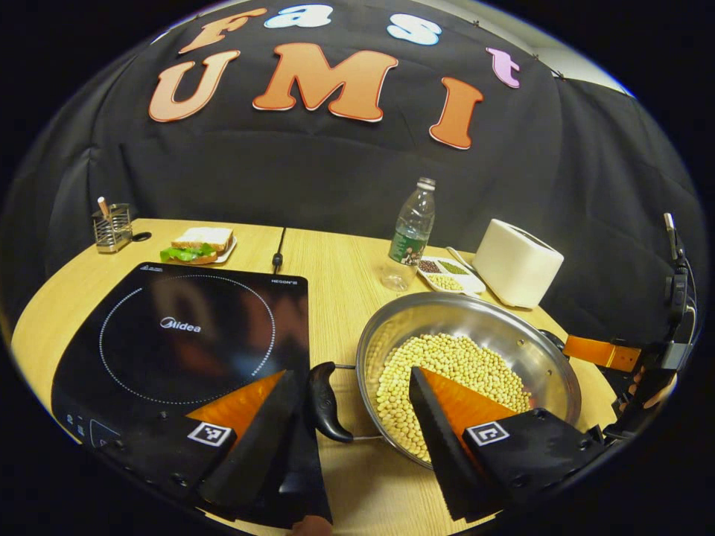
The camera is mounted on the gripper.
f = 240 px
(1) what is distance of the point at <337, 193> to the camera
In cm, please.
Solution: 63.4 cm
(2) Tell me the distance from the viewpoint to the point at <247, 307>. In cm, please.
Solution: 23.6 cm
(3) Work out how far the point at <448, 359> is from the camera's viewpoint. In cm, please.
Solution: 26.2 cm
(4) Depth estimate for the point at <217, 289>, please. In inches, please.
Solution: 9.8 in
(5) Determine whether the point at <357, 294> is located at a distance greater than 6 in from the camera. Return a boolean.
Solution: true
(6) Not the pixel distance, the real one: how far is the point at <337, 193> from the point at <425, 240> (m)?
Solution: 0.357 m
